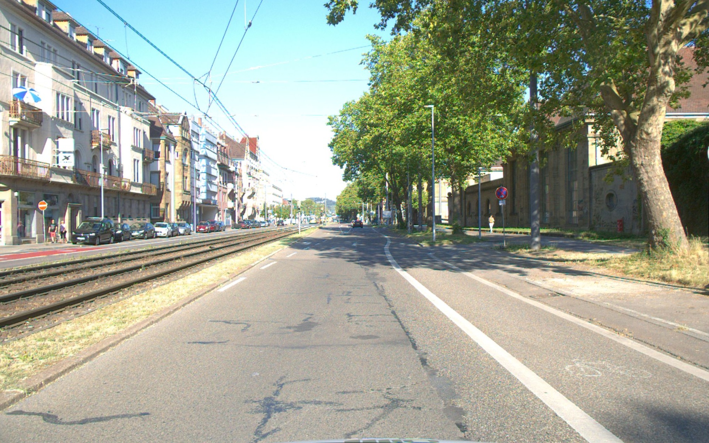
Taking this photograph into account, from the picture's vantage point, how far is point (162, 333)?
8014 millimetres

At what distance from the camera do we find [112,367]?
615 centimetres

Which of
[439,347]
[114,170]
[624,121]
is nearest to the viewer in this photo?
[439,347]

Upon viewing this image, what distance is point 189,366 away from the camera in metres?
6.21

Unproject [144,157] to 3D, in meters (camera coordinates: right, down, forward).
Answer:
(-25.12, -6.68, 69.47)

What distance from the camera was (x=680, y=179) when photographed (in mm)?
31702

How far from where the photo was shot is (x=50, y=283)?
15.3 meters

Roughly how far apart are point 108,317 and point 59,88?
42997mm

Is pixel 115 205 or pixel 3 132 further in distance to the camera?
pixel 115 205

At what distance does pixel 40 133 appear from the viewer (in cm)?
4427

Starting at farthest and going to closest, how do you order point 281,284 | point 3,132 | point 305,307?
1. point 3,132
2. point 281,284
3. point 305,307

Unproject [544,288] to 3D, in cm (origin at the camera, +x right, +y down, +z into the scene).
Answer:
(432, 157, 1401)

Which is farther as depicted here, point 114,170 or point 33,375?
point 114,170

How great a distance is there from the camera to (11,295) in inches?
511

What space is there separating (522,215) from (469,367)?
54132mm

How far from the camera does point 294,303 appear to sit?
36.3ft

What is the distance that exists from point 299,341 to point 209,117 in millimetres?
19038

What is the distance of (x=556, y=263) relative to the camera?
19.8 m

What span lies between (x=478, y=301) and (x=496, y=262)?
9.81 meters

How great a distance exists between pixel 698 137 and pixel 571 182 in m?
19.2

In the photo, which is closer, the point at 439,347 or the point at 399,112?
the point at 439,347

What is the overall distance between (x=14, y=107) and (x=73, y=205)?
10.8 meters

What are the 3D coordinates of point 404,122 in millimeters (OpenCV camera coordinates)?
(3245, -6651, 43416)
